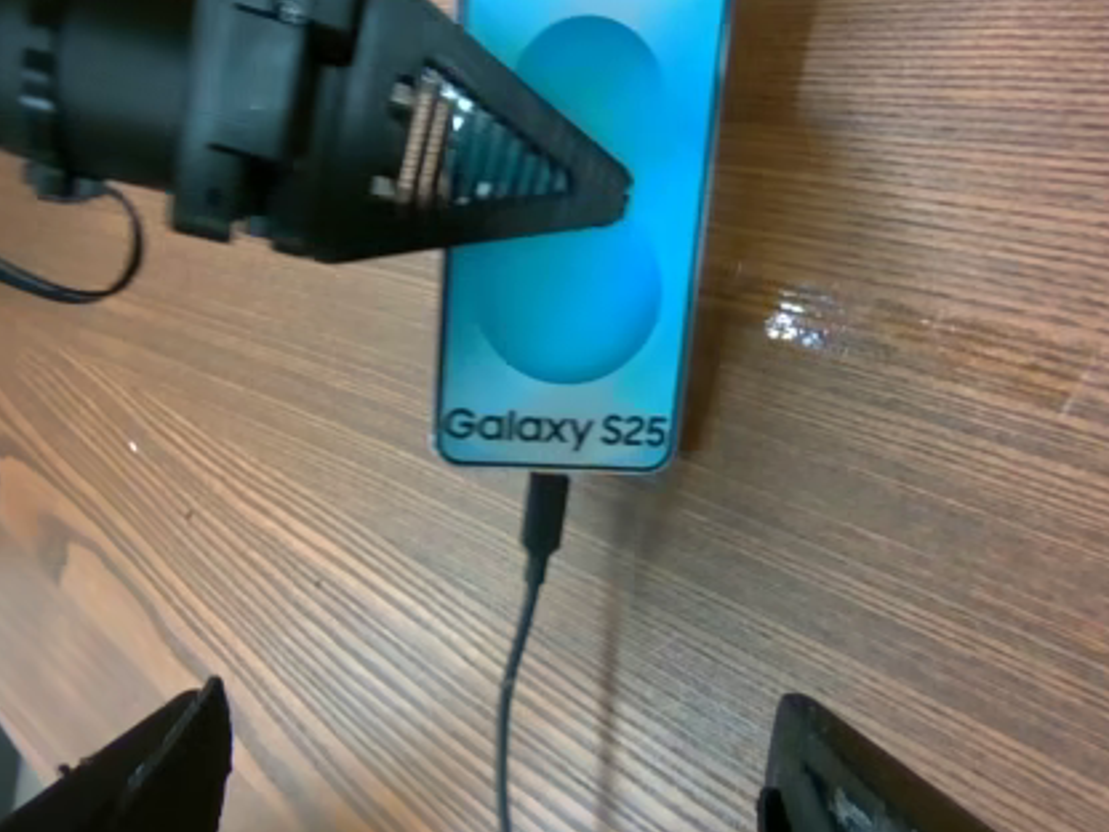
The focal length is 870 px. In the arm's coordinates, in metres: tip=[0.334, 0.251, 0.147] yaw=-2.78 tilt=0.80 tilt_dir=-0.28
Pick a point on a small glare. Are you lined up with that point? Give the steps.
Small glare: pixel (801, 318)
Going straight down, the gripper lands at: (899, 562)
Error right in the image ≈ -0.025 m
Error up in the image ≈ 0.063 m
Image right, in the arm's axes = (cos(yaw), sin(yaw)) = (cos(-2.78), sin(-2.78)) = (-0.935, -0.354)
Image up, in the arm's axes = (-sin(yaw), cos(yaw)) = (0.354, -0.935)
Move = error right · image right + error up · image up = -0.025 · (-0.935, -0.354) + 0.063 · (0.354, -0.935) = (0.046, -0.050) m
New position = tip + move = (0.334, 0.251) + (0.046, -0.050) = (0.380, 0.201) m
Distance to move = √(0.046² + (-0.050)²) = 0.068 m
Lined up (within 0.02 m)? 0.068 ≥ 0.02, so no
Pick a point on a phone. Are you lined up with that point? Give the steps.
Phone: pixel (587, 340)
Going straight down, the gripper lands at: (899, 562)
Error right in the image ≈ -0.065 m
Error up in the image ≈ 0.057 m
Image right, in the arm's axes = (cos(yaw), sin(yaw)) = (cos(-2.78), sin(-2.78)) = (-0.935, -0.354)
Image up, in the arm's axes = (-sin(yaw), cos(yaw)) = (0.354, -0.935)
Move = error right · image right + error up · image up = -0.065 · (-0.935, -0.354) + 0.057 · (0.354, -0.935) = (0.081, -0.030) m
New position = tip + move = (0.334, 0.251) + (0.081, -0.030) = (0.415, 0.221) m
Distance to move = √(0.081² + (-0.030)²) = 0.086 m
Lined up (within 0.02 m)? 0.086 ≥ 0.02, so no
